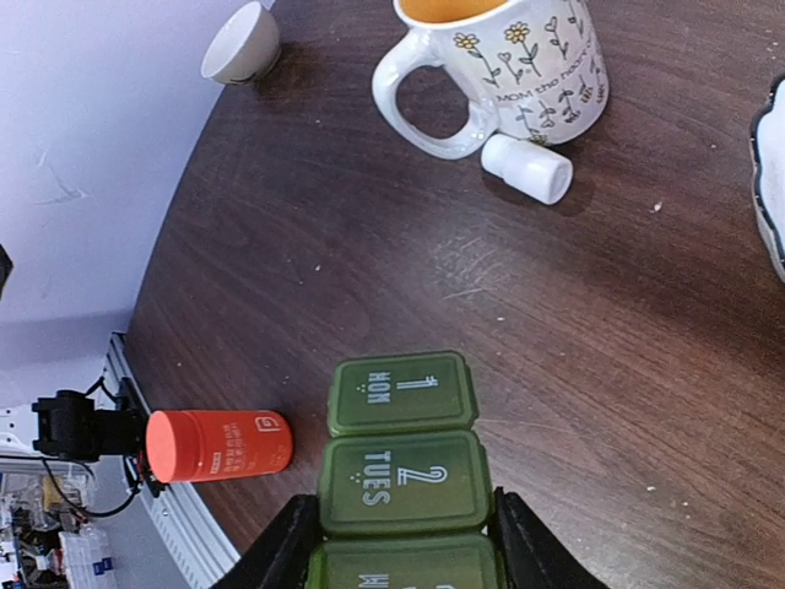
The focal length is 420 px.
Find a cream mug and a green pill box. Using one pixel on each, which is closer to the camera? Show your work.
Cream mug: at (524, 58), depth ≈ 16.3 cm
Green pill box: at (423, 392), depth ≈ 11.4 cm
Depths: 11.4 < 16.3
Closer to the camera: green pill box
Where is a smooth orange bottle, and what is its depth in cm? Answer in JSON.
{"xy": [198, 447], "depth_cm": 24.3}
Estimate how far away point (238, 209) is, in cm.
42.6
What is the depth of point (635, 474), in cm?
17.9
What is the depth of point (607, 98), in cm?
22.3
